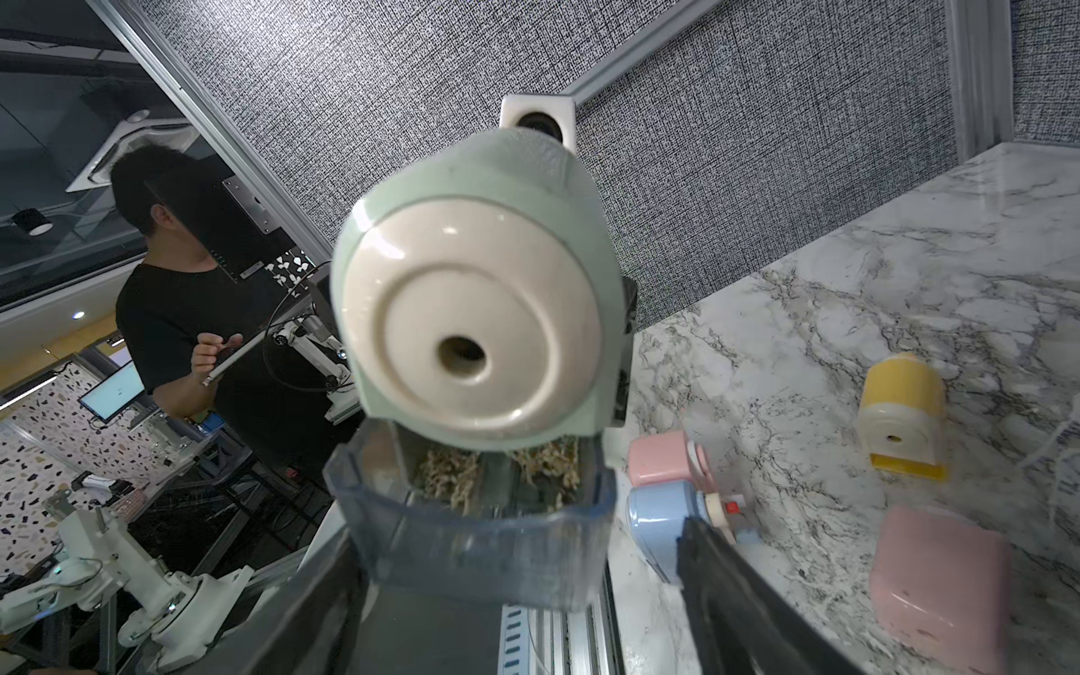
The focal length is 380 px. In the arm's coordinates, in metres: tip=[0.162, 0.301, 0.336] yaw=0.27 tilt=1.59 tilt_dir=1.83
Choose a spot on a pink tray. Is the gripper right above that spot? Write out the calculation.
Pink tray: pixel (935, 584)
Spot straight below the gripper: (528, 543)
Error right in the picture ≈ 0.136 m
Error up in the picture ≈ 0.081 m, after correcting for the viewing angle (in raw pixels, the point is below the landing spot)
Picture right, in the arm's axes = (cos(yaw), sin(yaw)) = (cos(0.27), sin(0.27)) = (0.964, 0.267)
Picture up, in the arm's axes = (-sin(yaw), cos(yaw)) = (-0.267, 0.964)
Move = error right · picture right + error up · picture up = 0.136 · (0.964, 0.267) + 0.081 · (-0.267, 0.964) = (0.109, 0.114) m
New position = tip + move = (0.162, 0.301) + (0.109, 0.114) = (0.271, 0.415) m
Distance to move = √(0.109² + 0.114²) = 0.158 m
Lined up (within 0.02 m)? 0.158 ≥ 0.02, so no
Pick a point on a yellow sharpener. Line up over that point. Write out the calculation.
Yellow sharpener: pixel (904, 415)
Spot straight below the gripper: (528, 543)
Error right in the picture ≈ 0.200 m
Error up in the picture ≈ 0.177 m
Picture right, in the arm's axes = (cos(yaw), sin(yaw)) = (cos(0.27), sin(0.27)) = (0.964, 0.267)
Picture up, in the arm's axes = (-sin(yaw), cos(yaw)) = (-0.267, 0.964)
Move = error right · picture right + error up · picture up = 0.200 · (0.964, 0.267) + 0.177 · (-0.267, 0.964) = (0.146, 0.224) m
New position = tip + move = (0.162, 0.301) + (0.146, 0.224) = (0.308, 0.525) m
Distance to move = √(0.146² + 0.224²) = 0.267 m
Lined up before moving (within 0.02 m)? 0.267 ≥ 0.02, so no
